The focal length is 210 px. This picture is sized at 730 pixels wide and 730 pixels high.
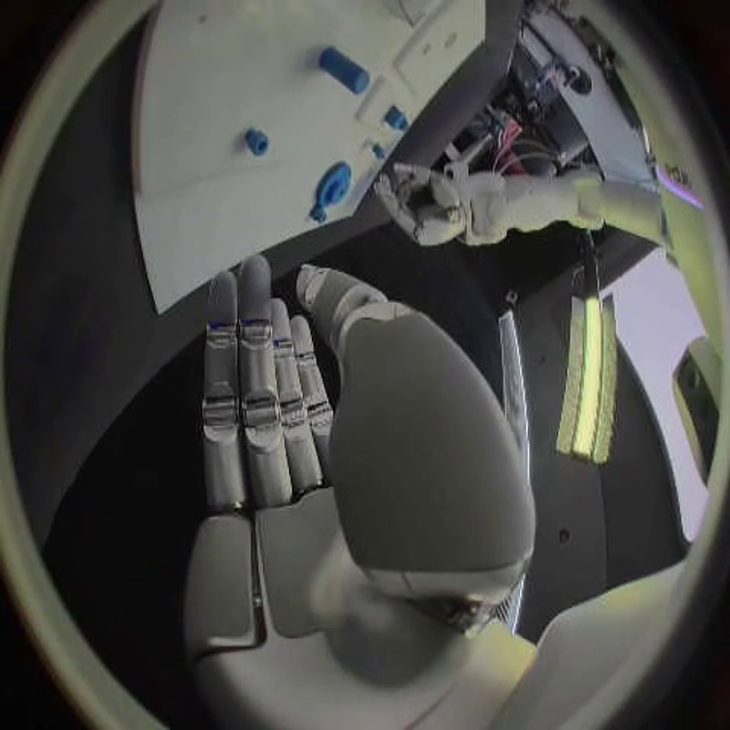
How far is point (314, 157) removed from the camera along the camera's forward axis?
178mm

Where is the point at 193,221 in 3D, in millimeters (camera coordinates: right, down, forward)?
(-132, -90, 114)

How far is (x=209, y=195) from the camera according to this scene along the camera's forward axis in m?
0.111

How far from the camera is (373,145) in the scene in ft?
0.786

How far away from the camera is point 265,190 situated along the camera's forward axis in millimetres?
163

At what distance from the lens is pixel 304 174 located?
190 millimetres

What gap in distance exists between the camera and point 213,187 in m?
0.109

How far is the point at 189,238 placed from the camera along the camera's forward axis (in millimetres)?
121

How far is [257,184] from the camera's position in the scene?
0.147 metres

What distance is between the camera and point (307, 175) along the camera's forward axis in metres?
0.197
